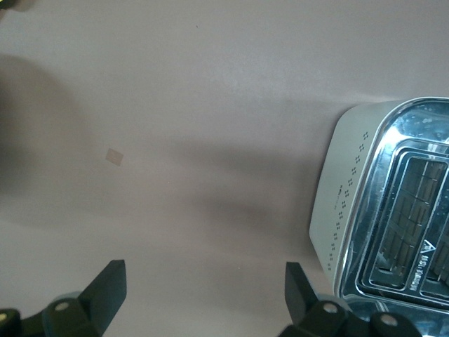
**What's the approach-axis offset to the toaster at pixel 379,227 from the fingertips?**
About 10.4 cm, forward only.

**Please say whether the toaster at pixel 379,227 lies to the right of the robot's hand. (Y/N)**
Y

